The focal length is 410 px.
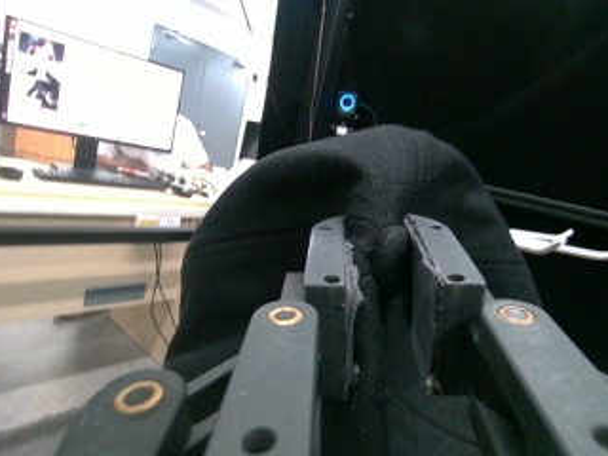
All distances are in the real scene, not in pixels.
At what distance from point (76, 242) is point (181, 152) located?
58.34 inches

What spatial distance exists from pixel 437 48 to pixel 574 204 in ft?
2.17

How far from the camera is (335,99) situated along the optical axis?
1631mm

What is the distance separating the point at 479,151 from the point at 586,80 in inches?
13.24

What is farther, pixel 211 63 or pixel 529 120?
pixel 211 63

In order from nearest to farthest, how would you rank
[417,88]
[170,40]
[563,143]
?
[563,143], [417,88], [170,40]

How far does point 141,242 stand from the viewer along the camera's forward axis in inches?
50.51

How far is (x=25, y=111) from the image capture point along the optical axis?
1570mm

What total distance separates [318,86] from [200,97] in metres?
2.32

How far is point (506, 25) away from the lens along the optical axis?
1.20 metres

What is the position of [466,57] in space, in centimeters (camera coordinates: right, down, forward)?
(52.0, -54.4, 127.9)

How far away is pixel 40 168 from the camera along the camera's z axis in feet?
5.34

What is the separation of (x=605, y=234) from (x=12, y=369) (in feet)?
6.85

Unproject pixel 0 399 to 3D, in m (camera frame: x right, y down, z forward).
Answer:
(-1.038, 0.592, 1.491)

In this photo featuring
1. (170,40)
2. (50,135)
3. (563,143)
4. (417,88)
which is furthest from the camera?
(170,40)

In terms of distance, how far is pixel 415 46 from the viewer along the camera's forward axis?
1388 mm

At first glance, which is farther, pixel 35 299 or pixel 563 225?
pixel 35 299

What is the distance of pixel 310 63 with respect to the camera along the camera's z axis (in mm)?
1593

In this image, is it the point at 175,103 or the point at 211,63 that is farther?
the point at 211,63

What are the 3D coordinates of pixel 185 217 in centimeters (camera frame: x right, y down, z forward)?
(-46.0, -4.1, 165.1)

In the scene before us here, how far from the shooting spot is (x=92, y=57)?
5.484 ft

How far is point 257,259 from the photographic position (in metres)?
0.15

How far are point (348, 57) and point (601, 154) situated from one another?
3.041 ft
